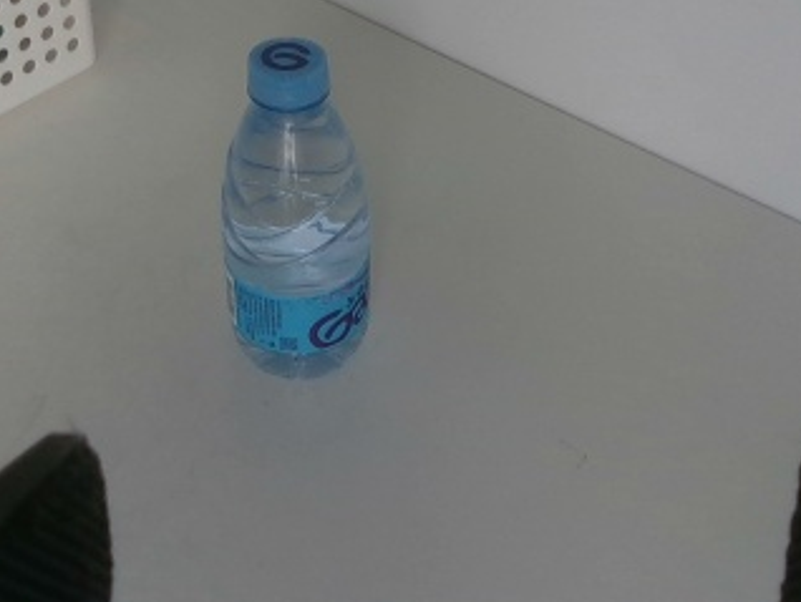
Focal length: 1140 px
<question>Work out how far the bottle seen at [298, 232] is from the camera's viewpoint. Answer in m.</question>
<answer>about 0.471 m</answer>
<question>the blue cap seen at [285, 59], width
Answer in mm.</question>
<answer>about 30 mm</answer>
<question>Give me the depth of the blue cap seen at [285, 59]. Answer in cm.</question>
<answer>about 45.1 cm</answer>
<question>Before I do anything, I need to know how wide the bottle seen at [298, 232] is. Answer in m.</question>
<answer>about 0.061 m</answer>
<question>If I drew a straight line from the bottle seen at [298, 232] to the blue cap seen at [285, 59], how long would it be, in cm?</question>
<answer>about 7.2 cm</answer>
